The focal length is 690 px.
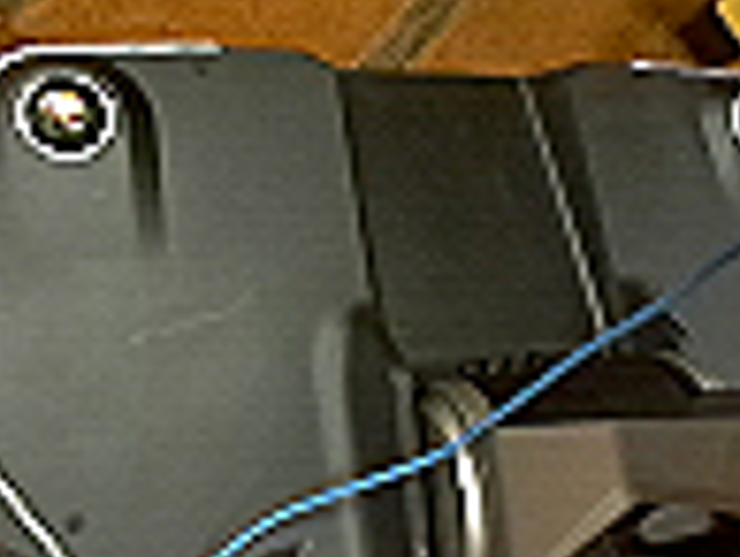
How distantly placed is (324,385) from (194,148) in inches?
6.48

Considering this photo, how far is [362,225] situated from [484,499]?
0.632ft

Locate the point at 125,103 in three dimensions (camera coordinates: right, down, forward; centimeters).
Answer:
(-14.5, -10.5, 42.5)

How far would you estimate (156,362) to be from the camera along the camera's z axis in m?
0.395

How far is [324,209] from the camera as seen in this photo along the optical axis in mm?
440

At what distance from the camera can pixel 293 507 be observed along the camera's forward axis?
0.377m

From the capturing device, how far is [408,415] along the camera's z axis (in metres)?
0.381

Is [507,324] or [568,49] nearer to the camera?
[507,324]

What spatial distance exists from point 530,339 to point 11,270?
328mm

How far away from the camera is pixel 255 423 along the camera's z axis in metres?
0.396

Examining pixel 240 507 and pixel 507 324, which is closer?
pixel 240 507

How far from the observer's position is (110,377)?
0.388 metres

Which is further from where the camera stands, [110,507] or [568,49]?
[568,49]

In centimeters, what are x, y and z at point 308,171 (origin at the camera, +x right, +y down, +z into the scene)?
(-3.8, -6.8, 44.5)

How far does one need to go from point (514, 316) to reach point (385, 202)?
123 millimetres

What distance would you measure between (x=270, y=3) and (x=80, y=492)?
0.605 m

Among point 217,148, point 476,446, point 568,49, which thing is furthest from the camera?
point 568,49

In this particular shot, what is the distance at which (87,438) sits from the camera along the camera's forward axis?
0.378m

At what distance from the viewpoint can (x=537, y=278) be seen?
50.8 centimetres

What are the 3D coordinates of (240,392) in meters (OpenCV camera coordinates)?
(-0.073, 0.065, 0.399)

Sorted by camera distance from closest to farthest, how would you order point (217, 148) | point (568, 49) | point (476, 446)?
1. point (476, 446)
2. point (217, 148)
3. point (568, 49)

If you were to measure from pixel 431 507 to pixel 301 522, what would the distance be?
3.01 inches

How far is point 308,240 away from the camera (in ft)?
1.418
